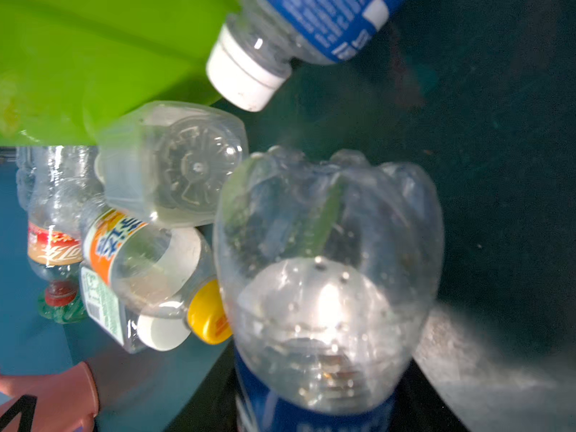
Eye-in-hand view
| the surface at (x=479, y=53) depth from viewpoint | 8.0 cm |
| the surface at (x=223, y=141) distance from lens | 13.4 cm |
| the surface at (x=65, y=45) observed depth | 9.6 cm |
| the surface at (x=126, y=71) depth from viewpoint | 11.9 cm |
| the surface at (x=147, y=361) distance from lens | 32.6 cm |
| viewer distance to the surface at (x=226, y=372) | 7.4 cm |
